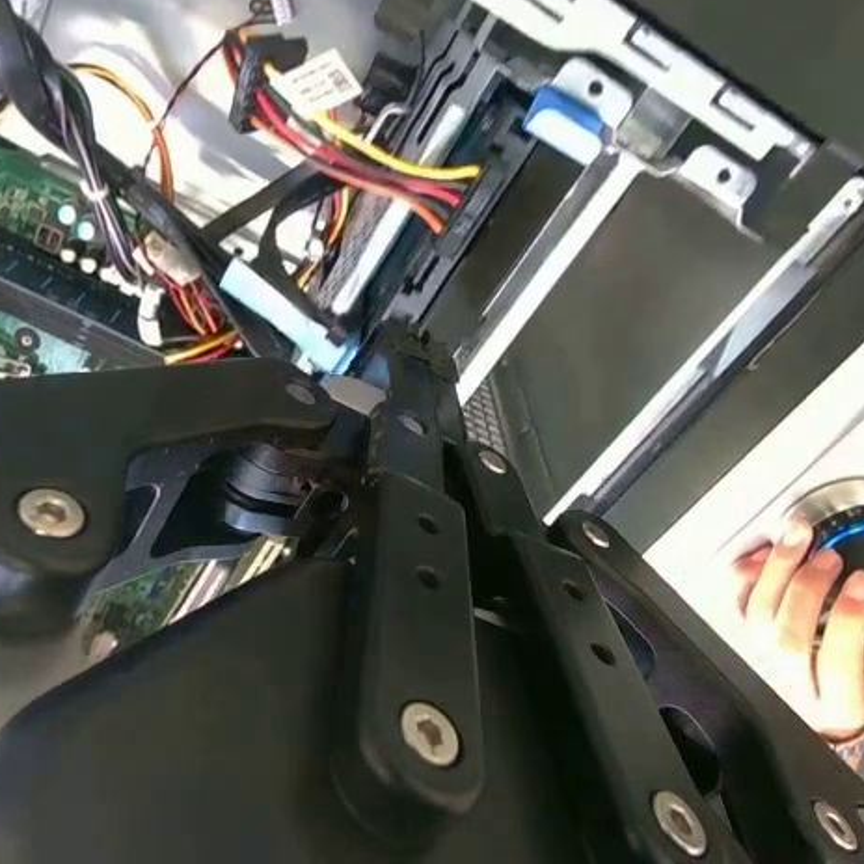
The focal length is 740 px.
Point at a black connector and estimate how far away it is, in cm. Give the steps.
Pixel: (282, 53)
Edges: (230, 111), (285, 38)
Apparent size = √((285 - 230)² + (111 - 38)²) = 91 px
True size ≈ 2.3 cm
Depth = focal length · true size / apparent size = 740 · 2.3 / 91 = 18.7 cm
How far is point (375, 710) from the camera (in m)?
0.06
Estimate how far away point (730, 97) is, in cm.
14.3
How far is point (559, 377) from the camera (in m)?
0.28
